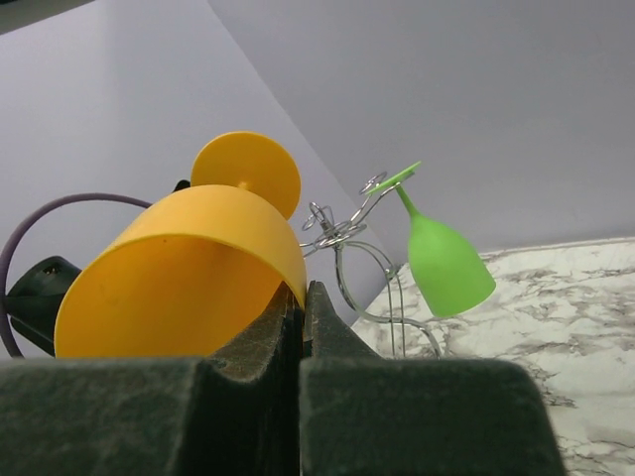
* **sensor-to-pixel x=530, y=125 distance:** 63.4 centimeters
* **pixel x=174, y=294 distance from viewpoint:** 17.2 centimeters
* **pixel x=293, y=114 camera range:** 100.1 centimeters
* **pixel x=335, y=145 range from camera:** 97.4 centimeters
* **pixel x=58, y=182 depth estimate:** 72.6 centimeters
